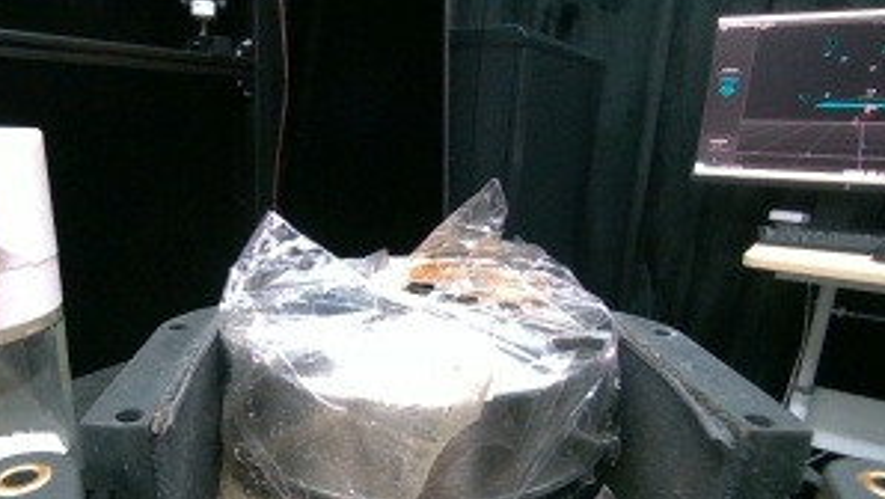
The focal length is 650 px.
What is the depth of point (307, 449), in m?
0.06
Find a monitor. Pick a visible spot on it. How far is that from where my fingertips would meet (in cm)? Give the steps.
Where the fingertips would meet: pixel (405, 346), depth ≈ 11.2 cm
Monitor: pixel (847, 90), depth ≈ 132.8 cm
Forward = object depth − fingertip depth = 132.8 − 11.2 = 121.6 cm
Right of the fingertips ≈ 101.5 cm
Down from the fingertips ≈ -45.9 cm
Total distance = √(forward² + right² + down²) = √(121.6² + 101.5² + (-45.9)²) = 164.9 cm
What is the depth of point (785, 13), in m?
1.36
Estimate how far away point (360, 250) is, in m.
1.40
